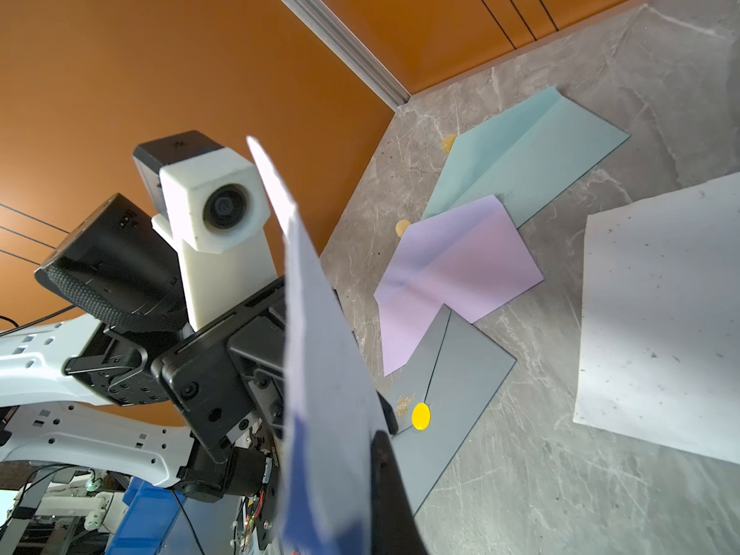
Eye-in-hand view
the purple envelope at (455,268) longest dimension: 220 millimeters
closer to camera (the teal envelope at (528,148) vs the grey envelope at (459,379)): The grey envelope
